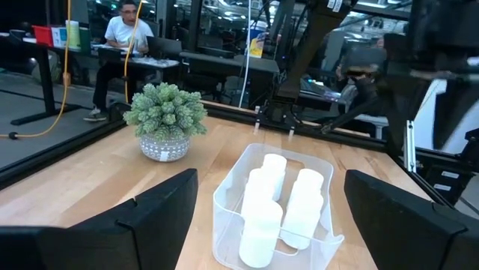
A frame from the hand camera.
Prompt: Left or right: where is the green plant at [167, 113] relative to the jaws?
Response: Left

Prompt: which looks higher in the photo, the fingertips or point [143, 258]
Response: The fingertips

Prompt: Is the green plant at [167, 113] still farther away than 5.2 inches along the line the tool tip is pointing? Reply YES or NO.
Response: YES

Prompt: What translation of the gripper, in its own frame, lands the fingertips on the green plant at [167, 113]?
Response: 5.4 inches left; 1.9 inches down; 12.0 inches forward

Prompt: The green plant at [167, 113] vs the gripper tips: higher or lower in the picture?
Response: Higher

